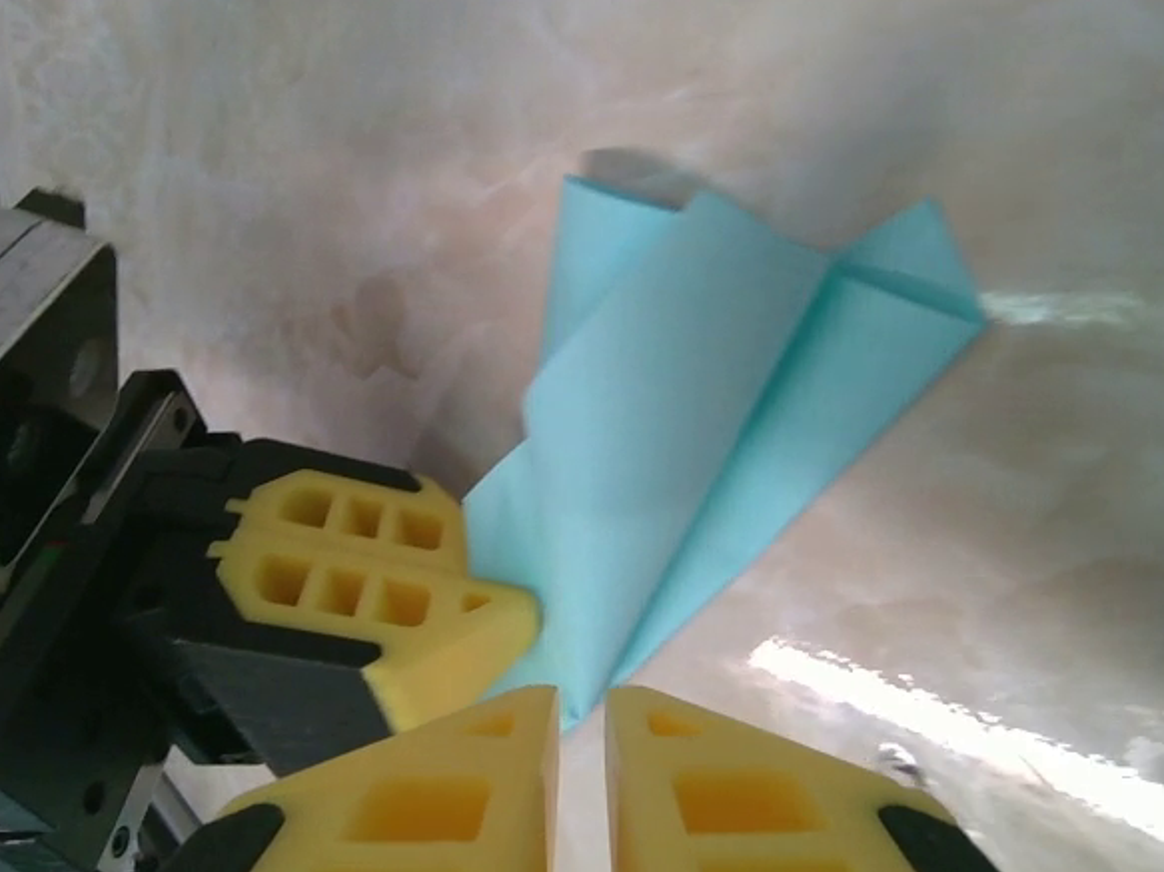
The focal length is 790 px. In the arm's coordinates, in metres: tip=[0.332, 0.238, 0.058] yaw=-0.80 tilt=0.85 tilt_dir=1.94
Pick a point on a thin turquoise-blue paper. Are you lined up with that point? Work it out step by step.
Thin turquoise-blue paper: at (723, 366)
Spot straight below the gripper: (803, 609)
Gap right in the picture: about -0.006 m
Gap up in the picture: about 0.040 m
Picture right, in the arm's axes = (cos(yaw), sin(yaw)) = (cos(-0.80), sin(-0.80)) = (0.697, -0.717)
Picture up, in the arm's axes = (-sin(yaw), cos(yaw)) = (0.717, 0.697)
Move = gap right * picture right + gap up * picture up = -0.006 * (0.697, -0.717) + 0.040 * (0.717, 0.697) = (0.024, 0.032) m
Target = tip + move = (0.332, 0.238) + (0.024, 0.032) = (0.356, 0.270) m
Distance to move = sqrt(0.024^2 + 0.032^2) = 0.040 m
Lined up (within 0.02 m)? 0.040 >= 0.02, so no
